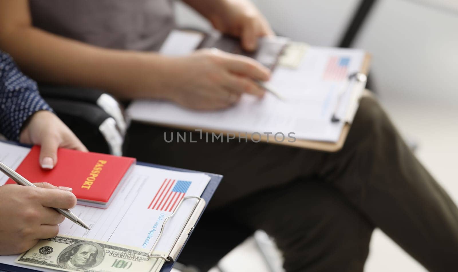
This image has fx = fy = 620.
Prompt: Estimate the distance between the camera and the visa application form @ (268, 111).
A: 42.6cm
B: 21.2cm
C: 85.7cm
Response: C

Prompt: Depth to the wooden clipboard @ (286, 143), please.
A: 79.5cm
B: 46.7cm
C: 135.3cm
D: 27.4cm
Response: A

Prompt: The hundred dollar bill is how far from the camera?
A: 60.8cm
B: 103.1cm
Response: A

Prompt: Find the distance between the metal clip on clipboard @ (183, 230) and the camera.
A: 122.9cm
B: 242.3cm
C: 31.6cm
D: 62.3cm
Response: D

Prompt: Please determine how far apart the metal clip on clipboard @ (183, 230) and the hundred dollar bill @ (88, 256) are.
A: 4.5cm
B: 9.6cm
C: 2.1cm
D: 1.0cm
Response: B

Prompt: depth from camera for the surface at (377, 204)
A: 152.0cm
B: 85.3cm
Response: B

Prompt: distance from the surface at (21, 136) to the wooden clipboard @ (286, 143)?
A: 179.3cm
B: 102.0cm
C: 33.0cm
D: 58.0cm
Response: C

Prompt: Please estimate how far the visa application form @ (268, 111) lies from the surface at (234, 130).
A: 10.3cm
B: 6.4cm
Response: B

